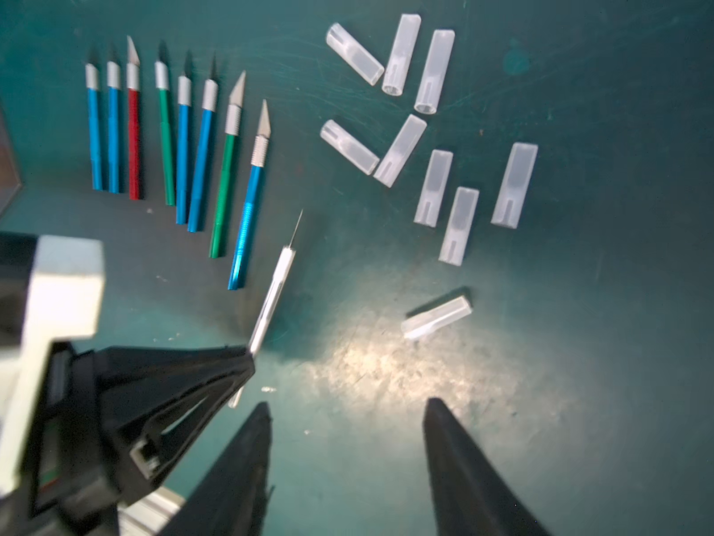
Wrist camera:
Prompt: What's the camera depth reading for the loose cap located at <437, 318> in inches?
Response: 7.4 in

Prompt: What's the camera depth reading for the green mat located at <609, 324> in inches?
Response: 6.3 in

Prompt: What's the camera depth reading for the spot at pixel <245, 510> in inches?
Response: 3.1 in

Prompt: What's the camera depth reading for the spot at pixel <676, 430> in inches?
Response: 6.1 in

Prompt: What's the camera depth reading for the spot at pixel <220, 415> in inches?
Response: 10.5 in

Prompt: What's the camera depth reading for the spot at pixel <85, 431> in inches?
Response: 5.0 in

